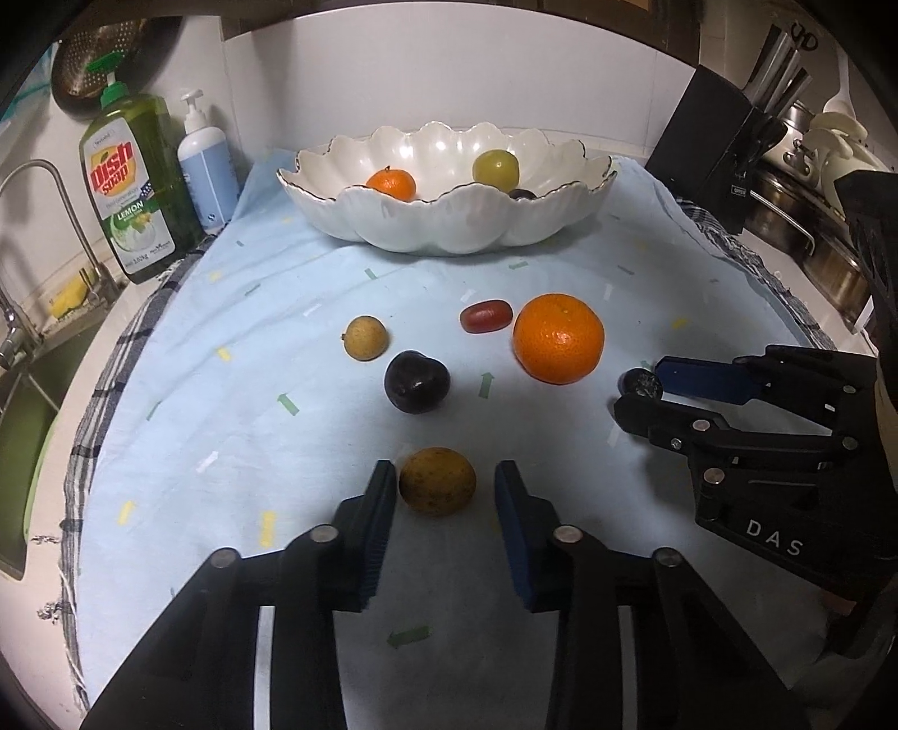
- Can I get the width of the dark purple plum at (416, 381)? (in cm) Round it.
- A gripper closing on the dark purple plum at (416, 381) needs an opening of about 3 centimeters.
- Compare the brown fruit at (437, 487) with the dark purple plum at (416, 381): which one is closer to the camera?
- In the comparison between the brown fruit at (437, 487) and the dark purple plum at (416, 381), the closer to the camera is the brown fruit.
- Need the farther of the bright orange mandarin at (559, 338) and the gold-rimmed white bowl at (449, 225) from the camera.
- Checking the bright orange mandarin at (559, 338) against the gold-rimmed white bowl at (449, 225), the farther from the camera turns out to be the gold-rimmed white bowl.
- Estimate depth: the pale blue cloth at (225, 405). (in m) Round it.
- The camera sees the pale blue cloth at (225, 405) at a depth of 0.16 meters.
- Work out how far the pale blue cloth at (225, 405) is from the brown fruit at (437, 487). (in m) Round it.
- The estimated distance from the brown fruit at (437, 487) to the pale blue cloth at (225, 405) is 0.12 meters.
